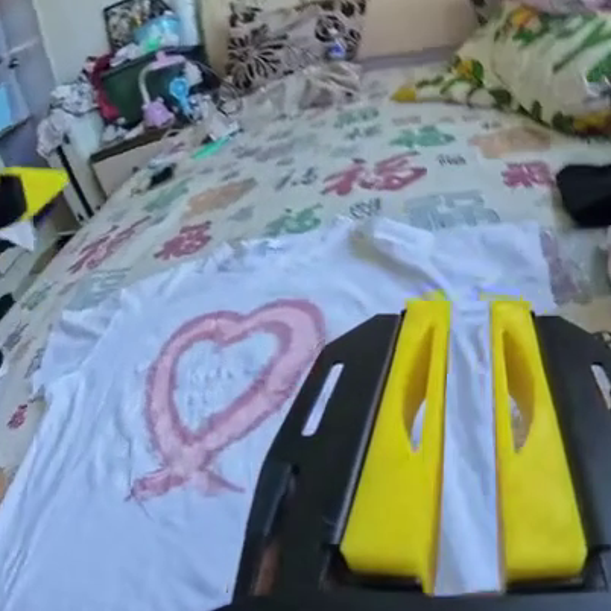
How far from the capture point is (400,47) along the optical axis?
1877mm

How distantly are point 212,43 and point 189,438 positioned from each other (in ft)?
7.351

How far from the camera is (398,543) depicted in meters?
0.060

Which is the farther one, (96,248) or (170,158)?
(170,158)

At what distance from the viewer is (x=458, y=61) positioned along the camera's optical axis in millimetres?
1299

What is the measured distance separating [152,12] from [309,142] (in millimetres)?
1541

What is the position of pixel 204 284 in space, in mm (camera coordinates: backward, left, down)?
(-741, 172, -34)

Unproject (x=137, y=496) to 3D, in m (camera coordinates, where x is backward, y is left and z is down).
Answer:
(-0.455, 0.200, 0.201)

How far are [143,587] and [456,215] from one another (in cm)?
65.7

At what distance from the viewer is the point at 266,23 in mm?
1794

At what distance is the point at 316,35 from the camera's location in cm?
172.0

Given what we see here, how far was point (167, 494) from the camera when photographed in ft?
1.448

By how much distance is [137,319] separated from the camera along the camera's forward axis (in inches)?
28.98

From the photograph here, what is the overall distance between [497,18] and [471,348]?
1.428 m

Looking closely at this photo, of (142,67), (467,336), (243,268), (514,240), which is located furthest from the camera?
(142,67)

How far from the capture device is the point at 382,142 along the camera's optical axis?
3.425 ft

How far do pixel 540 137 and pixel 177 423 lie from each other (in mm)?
924

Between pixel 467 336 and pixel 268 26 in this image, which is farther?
pixel 268 26

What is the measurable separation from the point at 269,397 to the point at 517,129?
34.46 inches

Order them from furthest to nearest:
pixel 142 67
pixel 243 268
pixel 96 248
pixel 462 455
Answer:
pixel 142 67 > pixel 96 248 > pixel 243 268 > pixel 462 455

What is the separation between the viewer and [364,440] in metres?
0.079

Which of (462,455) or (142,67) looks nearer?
(462,455)

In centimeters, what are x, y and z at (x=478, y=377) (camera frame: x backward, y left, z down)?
(-39.7, -16.7, 7.2)
